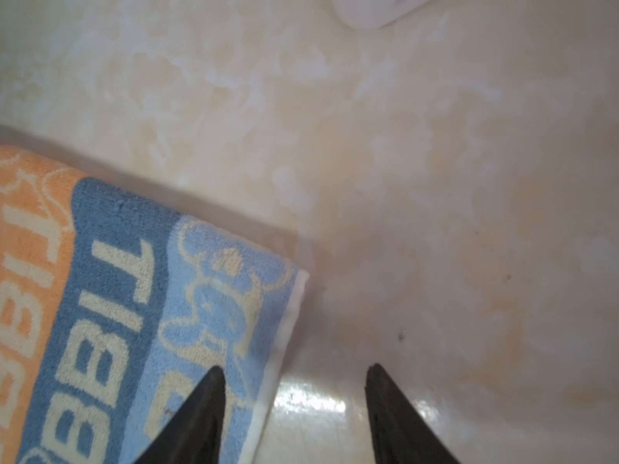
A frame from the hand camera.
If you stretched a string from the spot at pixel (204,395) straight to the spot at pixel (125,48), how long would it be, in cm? 18.2 cm.
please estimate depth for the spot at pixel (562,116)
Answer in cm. 11.4 cm.
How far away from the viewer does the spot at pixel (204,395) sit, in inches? 3.0 in.
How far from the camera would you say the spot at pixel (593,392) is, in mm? 109 mm.
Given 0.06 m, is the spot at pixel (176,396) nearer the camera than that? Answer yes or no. No.
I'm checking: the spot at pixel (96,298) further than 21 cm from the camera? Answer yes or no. No.
